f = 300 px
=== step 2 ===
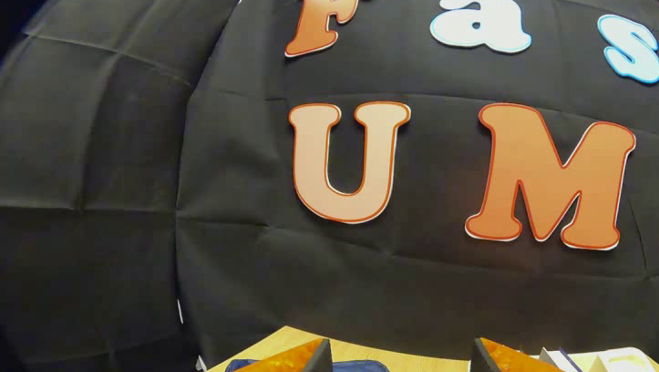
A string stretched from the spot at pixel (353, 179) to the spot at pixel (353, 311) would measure 39.3 cm.
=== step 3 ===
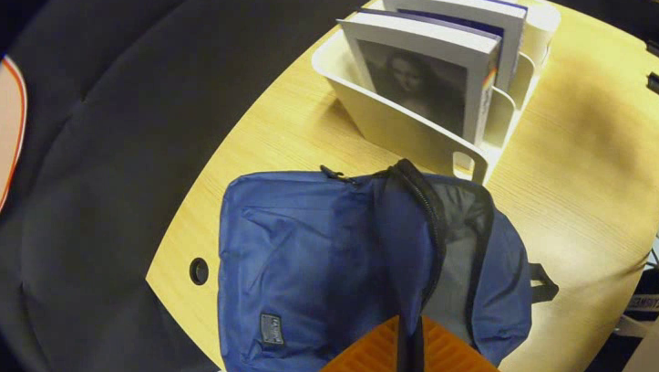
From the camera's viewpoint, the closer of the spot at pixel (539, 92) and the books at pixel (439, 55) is the books at pixel (439, 55).
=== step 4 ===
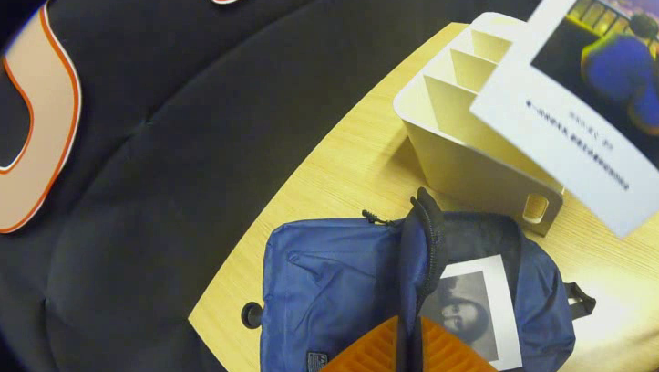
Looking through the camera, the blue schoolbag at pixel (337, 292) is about 32.9 cm away.
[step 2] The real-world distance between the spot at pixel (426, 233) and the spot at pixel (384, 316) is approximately 28.2 cm.
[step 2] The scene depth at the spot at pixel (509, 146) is 50.1 cm.
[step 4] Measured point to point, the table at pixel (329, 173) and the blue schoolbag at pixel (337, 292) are 31.1 cm apart.
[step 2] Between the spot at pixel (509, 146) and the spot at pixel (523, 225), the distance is 19.1 cm.
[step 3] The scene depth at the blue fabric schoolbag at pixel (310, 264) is 34.0 cm.
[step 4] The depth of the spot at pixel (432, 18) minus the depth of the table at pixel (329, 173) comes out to 10.1 cm.
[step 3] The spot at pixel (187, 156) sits 52.1 cm from the camera.
